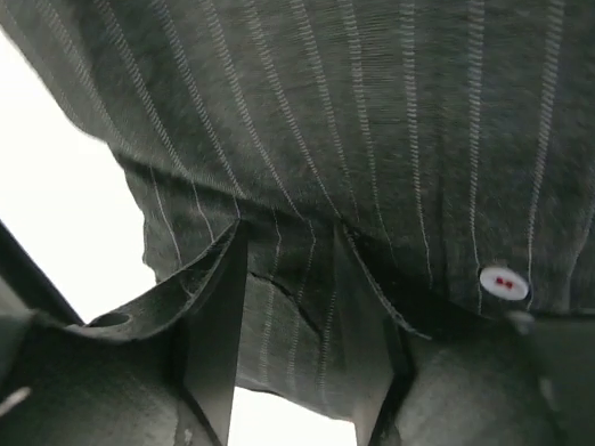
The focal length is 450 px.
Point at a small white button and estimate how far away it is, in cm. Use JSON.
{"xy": [504, 283], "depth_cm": 11.4}
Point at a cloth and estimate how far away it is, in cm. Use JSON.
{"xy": [428, 72], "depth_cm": 9.1}
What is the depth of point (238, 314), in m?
0.126
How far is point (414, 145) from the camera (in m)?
0.101
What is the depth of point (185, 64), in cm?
11.0
